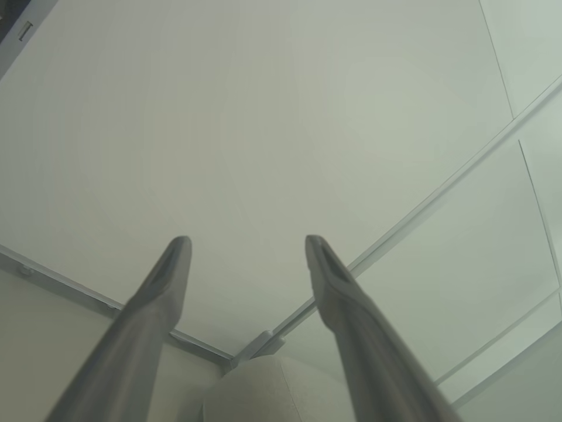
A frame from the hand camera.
What's the depth of the spot at pixel column 195, row 136 in this frame? Answer in mm. Leave out the unit. -> 615
Along the viewing direction, how far away is the spot at pixel column 148, row 228? Answer in mm. Leave out the unit. -> 669
I need to know which is nearer the camera, the spot at pixel column 202, row 397 or the spot at pixel column 27, row 255. -> spot at pixel column 27, row 255
Between the spot at pixel column 530, row 102 and the spot at pixel column 33, row 403, which is further from where the shot was taken? -> spot at pixel column 530, row 102
Find the distance between the spot at pixel column 384, row 111 and the camera. Answer in mm. Leave out the unit. -> 746
